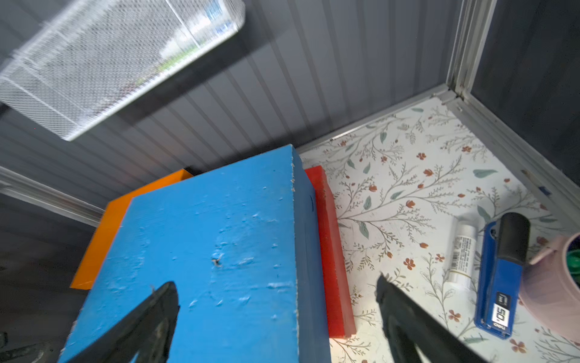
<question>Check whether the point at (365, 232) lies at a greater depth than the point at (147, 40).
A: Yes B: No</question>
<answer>A: Yes</answer>
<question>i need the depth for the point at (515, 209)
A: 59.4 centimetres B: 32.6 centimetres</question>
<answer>B: 32.6 centimetres</answer>
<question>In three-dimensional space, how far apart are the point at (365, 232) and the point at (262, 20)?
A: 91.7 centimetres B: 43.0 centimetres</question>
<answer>B: 43.0 centimetres</answer>
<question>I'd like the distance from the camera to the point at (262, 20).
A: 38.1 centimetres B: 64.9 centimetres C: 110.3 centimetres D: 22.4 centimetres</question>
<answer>A: 38.1 centimetres</answer>
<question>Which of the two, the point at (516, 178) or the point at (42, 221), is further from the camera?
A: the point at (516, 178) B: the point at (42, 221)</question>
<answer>B: the point at (42, 221)</answer>
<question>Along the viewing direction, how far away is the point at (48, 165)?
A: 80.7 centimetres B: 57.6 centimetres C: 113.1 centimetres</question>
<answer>B: 57.6 centimetres</answer>
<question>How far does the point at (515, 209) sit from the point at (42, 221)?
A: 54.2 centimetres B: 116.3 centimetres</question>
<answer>B: 116.3 centimetres</answer>
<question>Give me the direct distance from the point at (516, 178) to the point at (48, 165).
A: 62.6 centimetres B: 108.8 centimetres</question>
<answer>B: 108.8 centimetres</answer>
